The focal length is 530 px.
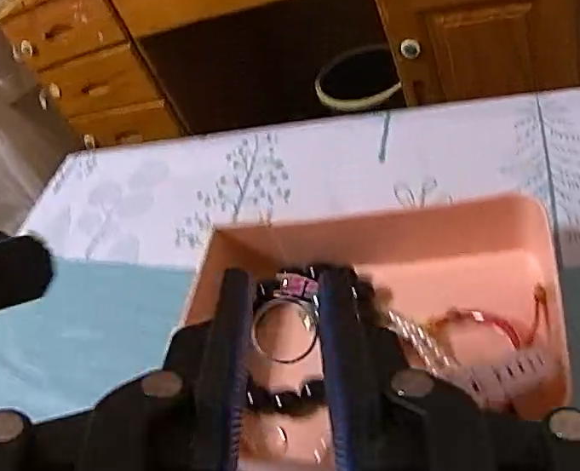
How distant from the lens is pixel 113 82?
3.485 feet

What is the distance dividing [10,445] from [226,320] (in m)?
0.049

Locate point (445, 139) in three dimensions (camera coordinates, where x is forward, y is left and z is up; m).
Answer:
(0.333, -0.105, 0.062)

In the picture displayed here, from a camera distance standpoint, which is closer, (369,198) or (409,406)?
(409,406)

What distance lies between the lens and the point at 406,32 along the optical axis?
811 millimetres

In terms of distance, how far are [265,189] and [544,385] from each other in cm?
24.3

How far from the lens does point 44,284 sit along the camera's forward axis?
0.466 feet

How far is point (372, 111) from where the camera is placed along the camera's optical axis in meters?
1.085

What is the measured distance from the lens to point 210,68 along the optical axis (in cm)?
118.7

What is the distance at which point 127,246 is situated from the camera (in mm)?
387

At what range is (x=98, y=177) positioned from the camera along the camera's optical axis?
0.464 metres

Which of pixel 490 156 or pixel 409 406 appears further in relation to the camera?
pixel 490 156

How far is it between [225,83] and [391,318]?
3.558ft

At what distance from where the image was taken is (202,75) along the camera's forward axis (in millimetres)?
1162

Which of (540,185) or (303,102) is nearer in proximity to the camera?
(540,185)

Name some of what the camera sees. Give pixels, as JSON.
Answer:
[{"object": "silver ring", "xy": [283, 333]}]

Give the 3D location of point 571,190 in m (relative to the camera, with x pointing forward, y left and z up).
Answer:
(0.270, -0.163, 0.021)

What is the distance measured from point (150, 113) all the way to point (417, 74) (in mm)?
594
